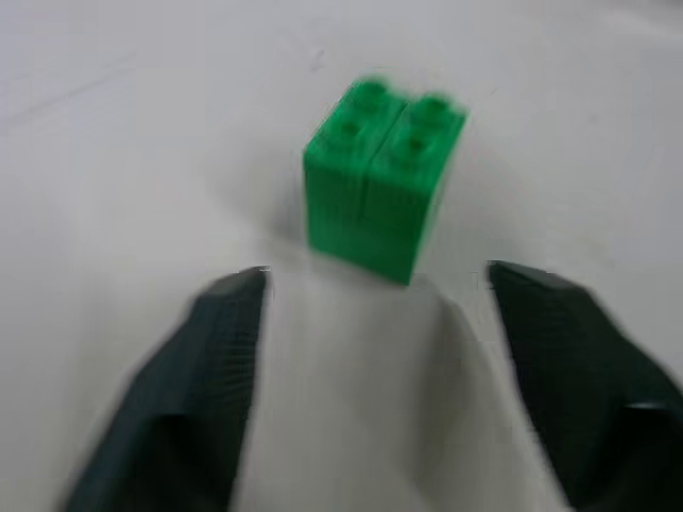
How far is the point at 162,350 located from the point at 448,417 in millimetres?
64

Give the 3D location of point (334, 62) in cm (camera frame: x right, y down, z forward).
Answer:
(-0.3, -8.3, 18.3)

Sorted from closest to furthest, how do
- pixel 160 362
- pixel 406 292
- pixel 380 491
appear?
pixel 160 362 → pixel 380 491 → pixel 406 292

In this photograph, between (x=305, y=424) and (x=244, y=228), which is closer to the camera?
(x=305, y=424)

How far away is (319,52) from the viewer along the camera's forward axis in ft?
0.62

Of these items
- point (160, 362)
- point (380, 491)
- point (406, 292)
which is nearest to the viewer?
point (160, 362)

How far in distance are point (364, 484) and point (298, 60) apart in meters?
0.17

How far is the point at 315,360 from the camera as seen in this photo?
0.340 feet

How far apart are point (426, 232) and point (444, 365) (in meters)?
0.03

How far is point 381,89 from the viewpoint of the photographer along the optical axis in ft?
0.36

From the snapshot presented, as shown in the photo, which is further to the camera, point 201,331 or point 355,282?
point 355,282

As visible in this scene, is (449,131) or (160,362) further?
(449,131)

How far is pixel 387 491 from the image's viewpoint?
87 mm

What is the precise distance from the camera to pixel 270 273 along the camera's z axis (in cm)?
11.9

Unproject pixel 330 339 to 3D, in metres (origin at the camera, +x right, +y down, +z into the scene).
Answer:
(-0.003, 0.022, 0.107)

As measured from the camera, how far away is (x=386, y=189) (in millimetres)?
95

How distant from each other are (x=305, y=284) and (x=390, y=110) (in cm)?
5.1

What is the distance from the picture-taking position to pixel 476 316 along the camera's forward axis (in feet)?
0.36

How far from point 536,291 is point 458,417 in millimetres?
34

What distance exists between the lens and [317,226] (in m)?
0.11

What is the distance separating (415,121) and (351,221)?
0.03 metres

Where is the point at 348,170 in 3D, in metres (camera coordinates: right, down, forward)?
(0.001, -0.019, 0.096)

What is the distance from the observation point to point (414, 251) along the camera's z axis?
4.12 inches
